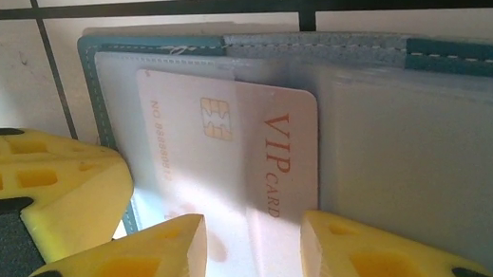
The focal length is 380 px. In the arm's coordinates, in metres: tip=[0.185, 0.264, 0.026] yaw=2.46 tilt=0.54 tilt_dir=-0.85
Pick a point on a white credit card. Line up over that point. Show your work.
White credit card: pixel (233, 144)
Spot straight below the gripper: (271, 209)
Gap right in the image ≈ -0.012 m
Gap up in the image ≈ 0.018 m
Image right, in the arm's axes = (cos(yaw), sin(yaw)) = (cos(2.46), sin(2.46)) = (-0.777, 0.630)
Image up, in the arm's axes = (-sin(yaw), cos(yaw)) = (-0.630, -0.777)
Move = gap right · image right + gap up · image up = -0.012 · (-0.777, 0.630) + 0.018 · (-0.630, -0.777) = (-0.002, -0.022) m
New position = tip + move = (0.185, 0.264) + (-0.002, -0.022) = (0.183, 0.242) m
Distance to move = √((-0.002)² + (-0.022)²) = 0.022 m
Lined up before moving (within 0.02 m)? 0.022 ≥ 0.02, so no
